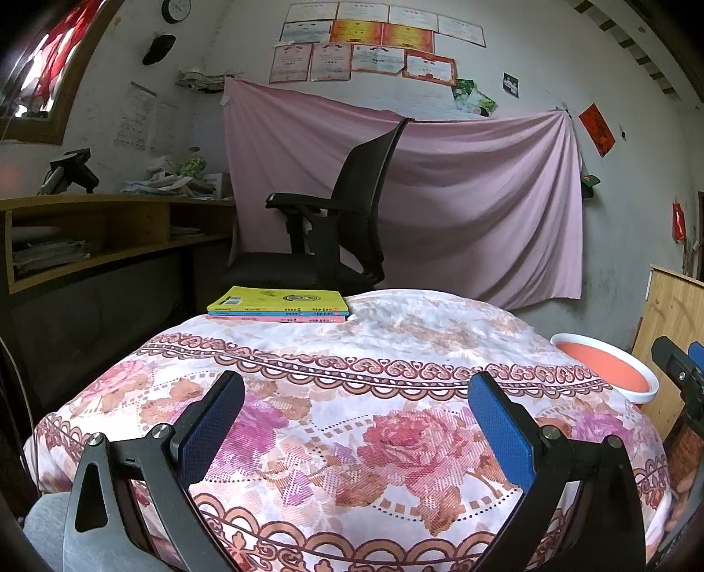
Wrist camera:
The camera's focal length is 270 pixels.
is the point at x=172, y=169 closer than 50 centimetres to the camera
Reply YES or NO.
NO
Check: the point at x=457, y=240 nearer than 50 centimetres to camera? Reply YES or NO.
NO
From the camera, how far is the point at x=361, y=251?
Roughly 86.9 centimetres.
Tell me how far into the scene the point at x=133, y=370 sits, measured from the camera.
Estimated at 19.0 centimetres.
I want to know how far the point at x=342, y=141 is from the camera.
It's roughly 101.2 centimetres from the lens.
How far off is the point at x=262, y=206 from whoever took this picture?
I'd estimate 104.3 centimetres.
Camera-to-point at x=453, y=251 range?
Roughly 117.3 centimetres.
Please give distance of the point at x=457, y=240 from the point at x=172, y=169.
Close to 131.1 centimetres.
